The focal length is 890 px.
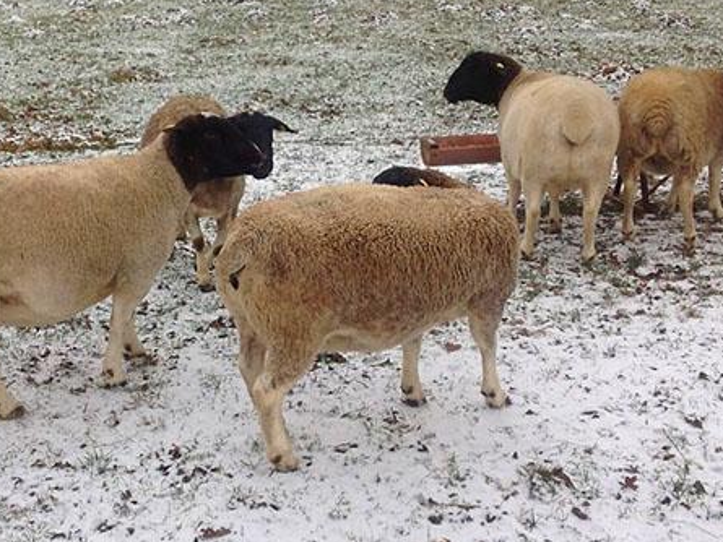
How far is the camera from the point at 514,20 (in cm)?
1975

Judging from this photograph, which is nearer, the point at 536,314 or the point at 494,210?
the point at 494,210

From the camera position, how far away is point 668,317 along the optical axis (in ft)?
24.4

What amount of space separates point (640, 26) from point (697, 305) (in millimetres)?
13196

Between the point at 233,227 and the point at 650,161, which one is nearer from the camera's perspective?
the point at 233,227

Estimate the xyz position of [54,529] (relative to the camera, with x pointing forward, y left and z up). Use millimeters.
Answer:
(4908, 1697, -1432)

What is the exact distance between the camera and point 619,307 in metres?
7.63

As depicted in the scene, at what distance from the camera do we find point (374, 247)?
5276 mm

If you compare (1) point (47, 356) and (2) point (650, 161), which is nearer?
(1) point (47, 356)

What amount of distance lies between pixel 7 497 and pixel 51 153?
26.4 ft

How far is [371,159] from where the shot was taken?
1182cm

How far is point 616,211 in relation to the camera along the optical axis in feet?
32.8

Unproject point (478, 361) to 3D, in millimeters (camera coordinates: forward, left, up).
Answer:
(6828, -890, -686)

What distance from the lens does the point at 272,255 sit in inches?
199

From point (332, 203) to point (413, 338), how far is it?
1.00 meters

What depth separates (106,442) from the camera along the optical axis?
18.7 feet

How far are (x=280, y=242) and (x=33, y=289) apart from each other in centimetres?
180

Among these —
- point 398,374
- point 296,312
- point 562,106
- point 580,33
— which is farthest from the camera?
point 580,33

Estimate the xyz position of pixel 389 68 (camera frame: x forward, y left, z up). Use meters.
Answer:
(16.63, -0.52, 3.78)

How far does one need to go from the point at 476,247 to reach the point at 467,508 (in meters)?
1.61

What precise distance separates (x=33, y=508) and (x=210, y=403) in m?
1.47

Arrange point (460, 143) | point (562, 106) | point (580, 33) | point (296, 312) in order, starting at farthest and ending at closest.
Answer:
point (580, 33)
point (460, 143)
point (562, 106)
point (296, 312)

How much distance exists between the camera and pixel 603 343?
6993 millimetres
